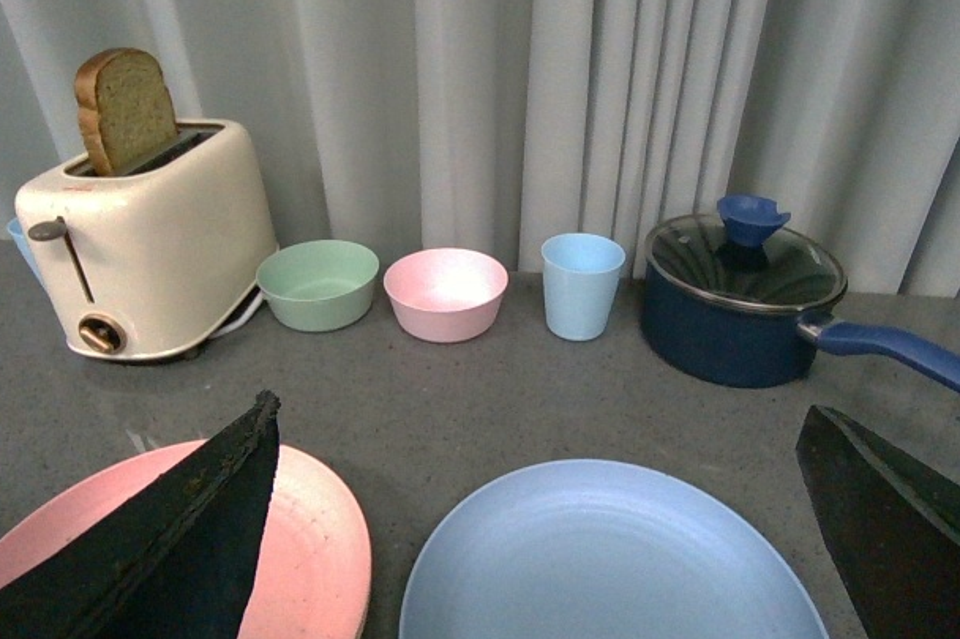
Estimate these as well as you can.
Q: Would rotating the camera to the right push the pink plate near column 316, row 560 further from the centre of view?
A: yes
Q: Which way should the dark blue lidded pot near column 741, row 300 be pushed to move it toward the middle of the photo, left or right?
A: left
